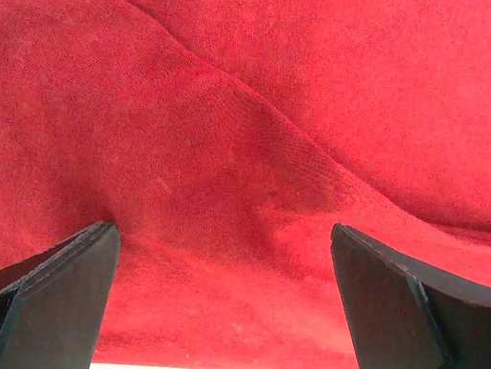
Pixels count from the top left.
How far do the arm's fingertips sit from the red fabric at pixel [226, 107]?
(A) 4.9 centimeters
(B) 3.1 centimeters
(A) 4.9 centimeters
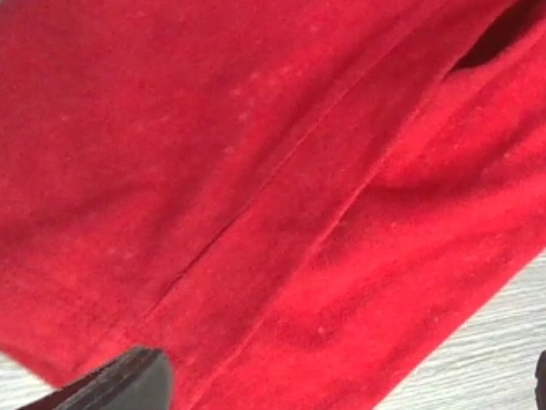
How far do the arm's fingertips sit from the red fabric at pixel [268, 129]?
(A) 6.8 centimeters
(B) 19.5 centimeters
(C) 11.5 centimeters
(C) 11.5 centimeters
